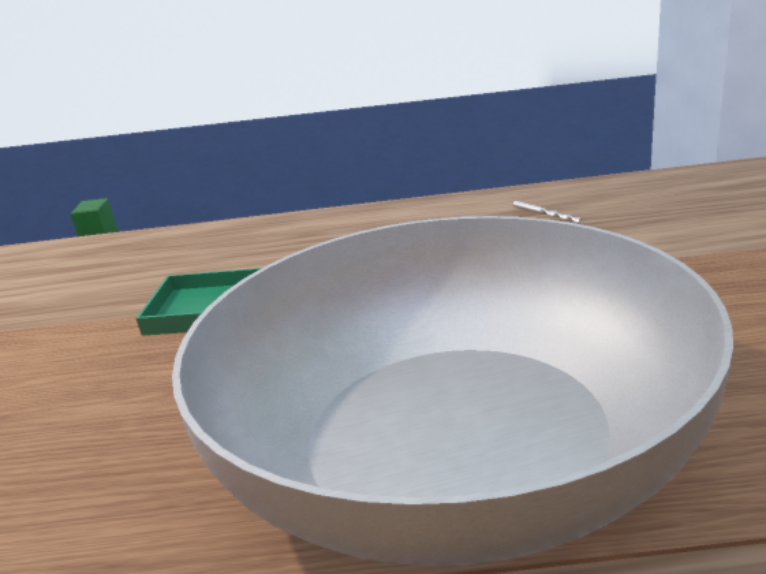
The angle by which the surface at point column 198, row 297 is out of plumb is 90 deg.
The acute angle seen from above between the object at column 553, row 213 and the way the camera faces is 37 deg.
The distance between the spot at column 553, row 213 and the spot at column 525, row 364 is 21 cm.
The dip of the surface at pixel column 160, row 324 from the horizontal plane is 89 deg.
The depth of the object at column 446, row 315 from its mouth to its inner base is 5 cm.
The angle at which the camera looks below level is 26 deg.
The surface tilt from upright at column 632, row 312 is 31 deg.
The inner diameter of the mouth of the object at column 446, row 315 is 19 cm.
